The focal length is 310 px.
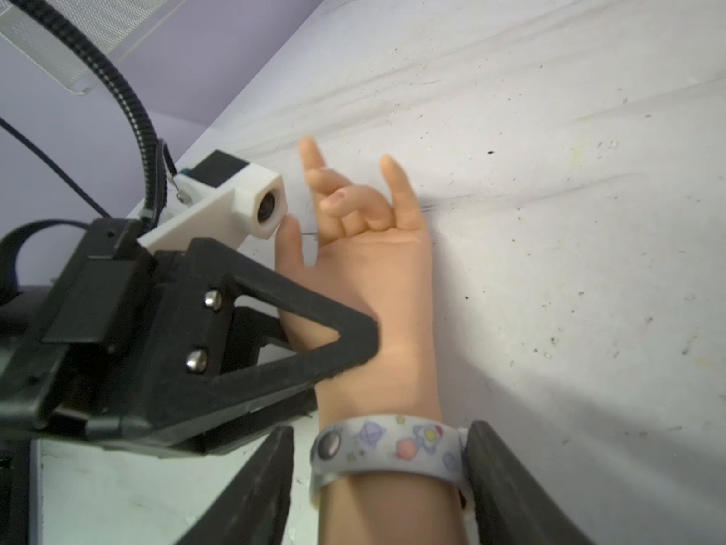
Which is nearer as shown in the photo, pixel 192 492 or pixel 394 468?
pixel 394 468

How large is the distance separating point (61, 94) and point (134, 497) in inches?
18.73

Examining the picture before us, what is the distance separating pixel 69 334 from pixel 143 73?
0.514 m

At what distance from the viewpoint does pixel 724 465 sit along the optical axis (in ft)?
0.302

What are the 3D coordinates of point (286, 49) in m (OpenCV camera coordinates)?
(-0.128, -0.355, 0.521)

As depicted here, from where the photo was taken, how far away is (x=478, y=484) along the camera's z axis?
3.35 inches

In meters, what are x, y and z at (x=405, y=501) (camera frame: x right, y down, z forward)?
(0.014, 0.067, 0.097)

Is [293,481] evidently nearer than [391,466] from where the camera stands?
No

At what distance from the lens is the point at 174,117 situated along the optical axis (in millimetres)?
497

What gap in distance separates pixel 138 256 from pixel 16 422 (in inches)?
2.16

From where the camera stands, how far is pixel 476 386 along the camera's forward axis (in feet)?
0.447

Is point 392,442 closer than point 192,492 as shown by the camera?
Yes

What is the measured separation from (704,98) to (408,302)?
0.181 m

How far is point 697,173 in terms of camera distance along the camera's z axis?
5.19 inches

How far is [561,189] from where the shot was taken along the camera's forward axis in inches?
6.29

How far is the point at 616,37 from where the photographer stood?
7.56 inches

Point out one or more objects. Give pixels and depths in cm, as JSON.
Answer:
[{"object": "watch", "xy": [389, 449], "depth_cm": 10.1}]

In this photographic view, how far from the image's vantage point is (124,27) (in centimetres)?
35.2
